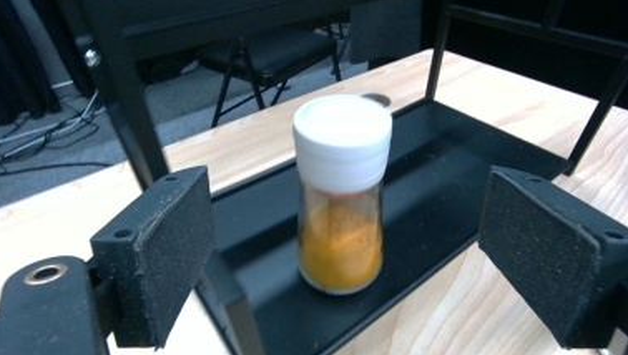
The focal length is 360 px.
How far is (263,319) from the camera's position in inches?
10.13

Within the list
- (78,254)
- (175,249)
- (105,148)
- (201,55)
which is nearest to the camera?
(175,249)

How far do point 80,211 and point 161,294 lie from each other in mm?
366

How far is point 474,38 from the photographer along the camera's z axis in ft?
3.767

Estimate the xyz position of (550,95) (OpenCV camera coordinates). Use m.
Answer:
(0.360, -0.125, 0.542)

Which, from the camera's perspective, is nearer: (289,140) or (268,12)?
(268,12)

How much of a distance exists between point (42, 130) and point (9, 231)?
5.524ft

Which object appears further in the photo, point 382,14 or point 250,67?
point 382,14

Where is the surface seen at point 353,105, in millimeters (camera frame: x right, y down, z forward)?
(23, -43, 216)

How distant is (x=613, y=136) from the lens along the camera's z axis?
1.481 ft

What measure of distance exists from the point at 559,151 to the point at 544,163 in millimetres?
63

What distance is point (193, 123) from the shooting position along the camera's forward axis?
5.703ft

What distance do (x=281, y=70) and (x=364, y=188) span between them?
3.455ft

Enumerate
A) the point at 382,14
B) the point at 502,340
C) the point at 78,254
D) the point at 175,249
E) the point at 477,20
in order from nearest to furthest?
the point at 175,249 → the point at 502,340 → the point at 78,254 → the point at 477,20 → the point at 382,14

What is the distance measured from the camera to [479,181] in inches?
14.54

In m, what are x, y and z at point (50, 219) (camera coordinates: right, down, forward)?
(-0.269, 0.043, 0.367)

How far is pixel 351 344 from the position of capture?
0.256m

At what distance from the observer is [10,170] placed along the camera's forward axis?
4.870 ft

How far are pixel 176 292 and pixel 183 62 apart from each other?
2365 mm

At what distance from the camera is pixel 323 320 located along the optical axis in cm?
25.5

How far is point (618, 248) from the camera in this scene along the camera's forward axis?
0.063 m

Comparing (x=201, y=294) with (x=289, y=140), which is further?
(x=289, y=140)

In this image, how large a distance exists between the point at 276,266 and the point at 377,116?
0.506ft
